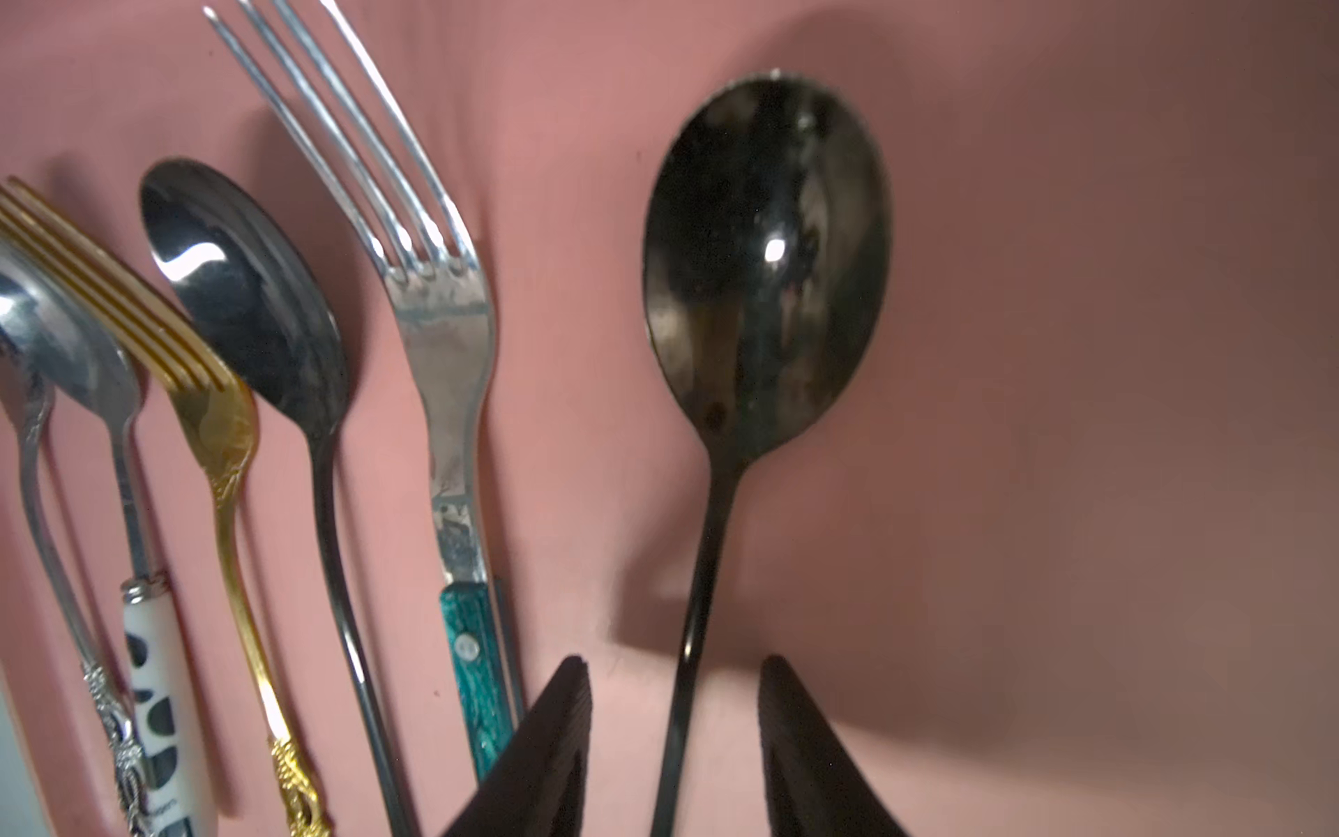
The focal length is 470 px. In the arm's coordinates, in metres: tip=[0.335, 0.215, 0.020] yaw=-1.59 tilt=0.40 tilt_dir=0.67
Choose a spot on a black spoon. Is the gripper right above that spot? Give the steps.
Black spoon: at (763, 252)
Going straight down, the gripper lands at: (680, 660)
Gap right in the image ≈ 0.016 m
Gap up in the image ≈ 0.076 m
Image right, in the arm's axes = (cos(yaw), sin(yaw)) = (cos(-1.59), sin(-1.59)) = (-0.019, -1.000)
Image up, in the arm's axes = (-sin(yaw), cos(yaw)) = (1.000, -0.019)
Move = gap right × image right + gap up × image up = 0.016 × (-0.019, -1.000) + 0.076 × (1.000, -0.019) = (0.076, -0.017) m
New position = tip + move = (0.335, 0.215) + (0.076, -0.017) = (0.411, 0.198) m
Length of the move = √(0.076² + (-0.017)²) = 0.078 m
Lined up (within 0.02 m)? 0.078 ≥ 0.02, so no
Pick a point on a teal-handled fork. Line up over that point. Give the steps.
Teal-handled fork: at (443, 327)
Going straight down, the gripper lands at: (680, 660)
Gap right in the image ≈ -0.053 m
Gap up in the image ≈ 0.066 m
Image right, in the arm's axes = (cos(yaw), sin(yaw)) = (cos(-1.59), sin(-1.59)) = (-0.019, -1.000)
Image up, in the arm's axes = (-sin(yaw), cos(yaw)) = (1.000, -0.019)
Move = gap right × image right + gap up × image up = -0.053 × (-0.019, -1.000) + 0.066 × (1.000, -0.019) = (0.067, 0.052) m
New position = tip + move = (0.335, 0.215) + (0.067, 0.052) = (0.402, 0.267) m
Length of the move = √(0.067² + 0.052²) = 0.085 m
Lined up before moving (within 0.02 m)? 0.085 ≥ 0.02, so no
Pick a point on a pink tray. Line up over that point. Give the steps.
Pink tray: at (1088, 361)
Going straight down, the gripper lands at: (680, 660)
Gap right in the image ≈ 0.067 m
Gap up in the image ≈ 0.061 m
Image right, in the arm's axes = (cos(yaw), sin(yaw)) = (cos(-1.59), sin(-1.59)) = (-0.019, -1.000)
Image up, in the arm's axes = (-sin(yaw), cos(yaw)) = (1.000, -0.019)
Move = gap right × image right + gap up × image up = 0.067 × (-0.019, -1.000) + 0.061 × (1.000, -0.019) = (0.060, -0.068) m
New position = tip + move = (0.335, 0.215) + (0.060, -0.068) = (0.395, 0.147) m
Length of the move = √(0.060² + (-0.068)²) = 0.091 m
Lined up before moving (within 0.02 m)? 0.091 ≥ 0.02, so no
